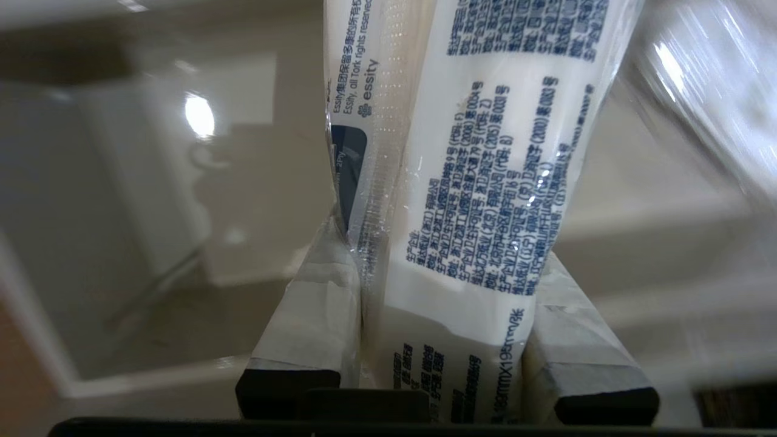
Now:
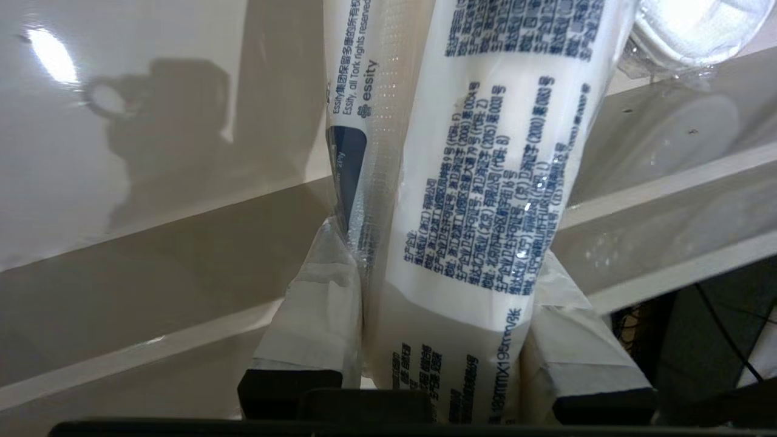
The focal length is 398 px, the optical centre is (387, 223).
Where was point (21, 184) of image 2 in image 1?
[283, 231]
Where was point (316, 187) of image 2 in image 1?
hidden
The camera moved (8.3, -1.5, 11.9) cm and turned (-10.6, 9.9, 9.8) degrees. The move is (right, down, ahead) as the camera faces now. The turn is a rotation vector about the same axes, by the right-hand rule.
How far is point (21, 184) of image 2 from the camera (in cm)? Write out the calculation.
In image 1: (283, 231)
Lens distortion: small
Without the rotation = (283, 231) rotated by (10.6, -9.9, -9.8) degrees = (201, 180)
Parallax in x = 201 - 21 = 180 px
Pixels from centre = 201 - 387 = -186 px
Depth = (focal length · move right - pixels from centre · move ahead) / parallax = (398 · 8.3 - (-186) · 11.9) / 180 = (3303.4 - (-2213.4)) / 180 = 5516.8 / 180 = 30.6 cm
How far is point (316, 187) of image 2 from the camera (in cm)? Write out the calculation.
In image 1: hidden, so can't triangulate
Depth by eye ≈ 36.6 cm
